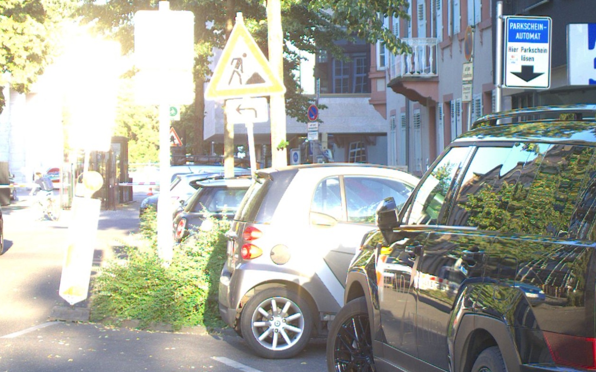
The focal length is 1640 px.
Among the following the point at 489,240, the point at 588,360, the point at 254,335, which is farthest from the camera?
the point at 254,335

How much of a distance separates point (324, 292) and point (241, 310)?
2.41ft

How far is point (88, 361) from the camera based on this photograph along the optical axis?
42.2 ft

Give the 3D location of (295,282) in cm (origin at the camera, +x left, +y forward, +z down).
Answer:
(2, 1292, 76)

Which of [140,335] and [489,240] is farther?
[140,335]

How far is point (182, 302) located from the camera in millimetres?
15753

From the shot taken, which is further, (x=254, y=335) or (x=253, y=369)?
(x=254, y=335)

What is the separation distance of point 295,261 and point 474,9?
24.2 metres

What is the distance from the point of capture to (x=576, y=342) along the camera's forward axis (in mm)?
6190

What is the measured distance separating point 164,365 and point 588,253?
6.85 meters

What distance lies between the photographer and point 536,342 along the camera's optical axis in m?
6.47

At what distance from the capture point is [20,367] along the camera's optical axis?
40.8ft

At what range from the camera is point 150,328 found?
15.8 m

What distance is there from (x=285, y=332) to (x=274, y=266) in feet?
1.71

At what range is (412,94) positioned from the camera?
47.2 meters

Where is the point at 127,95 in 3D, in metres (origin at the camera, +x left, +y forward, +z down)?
(1.80, 17.27, -0.95)

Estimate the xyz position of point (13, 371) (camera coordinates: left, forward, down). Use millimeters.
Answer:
(2118, 12160, 1370)

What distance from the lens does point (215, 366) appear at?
41.4 feet

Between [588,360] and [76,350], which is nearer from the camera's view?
[588,360]

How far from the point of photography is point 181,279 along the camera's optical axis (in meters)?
16.1

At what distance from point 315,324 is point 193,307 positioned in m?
3.15

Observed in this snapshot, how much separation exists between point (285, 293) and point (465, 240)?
5316 millimetres

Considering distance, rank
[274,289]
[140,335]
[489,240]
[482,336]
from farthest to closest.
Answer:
[140,335] → [274,289] → [489,240] → [482,336]
